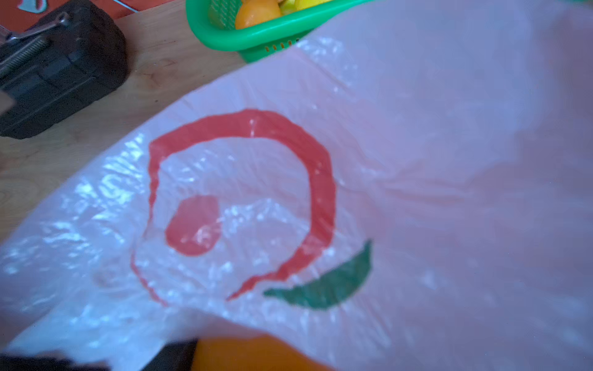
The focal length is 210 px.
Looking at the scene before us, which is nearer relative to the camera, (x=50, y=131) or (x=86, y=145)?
(x=86, y=145)

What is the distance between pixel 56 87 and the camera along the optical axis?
31.3 cm

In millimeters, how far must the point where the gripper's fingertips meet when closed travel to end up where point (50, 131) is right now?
522

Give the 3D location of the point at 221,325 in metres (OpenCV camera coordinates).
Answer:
(-0.024, 0.048, 0.073)

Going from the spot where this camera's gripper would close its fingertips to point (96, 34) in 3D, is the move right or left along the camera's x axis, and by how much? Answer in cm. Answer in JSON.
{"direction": "left", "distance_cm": 29.0}

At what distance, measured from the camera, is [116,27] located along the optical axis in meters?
0.36

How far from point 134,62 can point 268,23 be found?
335mm

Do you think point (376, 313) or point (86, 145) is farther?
point (86, 145)

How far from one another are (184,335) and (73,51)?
411 millimetres

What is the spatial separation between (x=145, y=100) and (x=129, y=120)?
0.04 meters

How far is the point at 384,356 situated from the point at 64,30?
0.52 meters

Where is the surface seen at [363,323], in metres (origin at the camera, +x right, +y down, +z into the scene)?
(0.025, 0.046, 0.071)

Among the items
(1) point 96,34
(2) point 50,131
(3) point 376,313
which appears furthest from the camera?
(2) point 50,131

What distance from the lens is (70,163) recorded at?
0.33 metres

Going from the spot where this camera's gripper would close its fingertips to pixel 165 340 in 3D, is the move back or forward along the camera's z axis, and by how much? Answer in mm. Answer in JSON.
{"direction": "back", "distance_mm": 21}

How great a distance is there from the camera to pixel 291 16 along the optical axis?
0.484 feet

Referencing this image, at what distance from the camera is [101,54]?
31.1 centimetres

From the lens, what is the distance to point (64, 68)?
29.6 centimetres

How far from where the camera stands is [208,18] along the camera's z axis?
19.4 centimetres

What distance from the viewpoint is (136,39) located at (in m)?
0.38

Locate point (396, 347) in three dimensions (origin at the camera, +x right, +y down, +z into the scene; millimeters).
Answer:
(33, 49, 65)

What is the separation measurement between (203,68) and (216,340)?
33.2 centimetres

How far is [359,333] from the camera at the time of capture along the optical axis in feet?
0.23

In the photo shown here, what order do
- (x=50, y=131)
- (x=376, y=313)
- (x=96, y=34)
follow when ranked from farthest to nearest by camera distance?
(x=50, y=131)
(x=96, y=34)
(x=376, y=313)

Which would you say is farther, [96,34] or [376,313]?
[96,34]

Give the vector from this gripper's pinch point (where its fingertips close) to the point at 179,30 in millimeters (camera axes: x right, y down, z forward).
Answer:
(-185, -285, 256)

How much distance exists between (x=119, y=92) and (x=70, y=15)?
4.58 inches
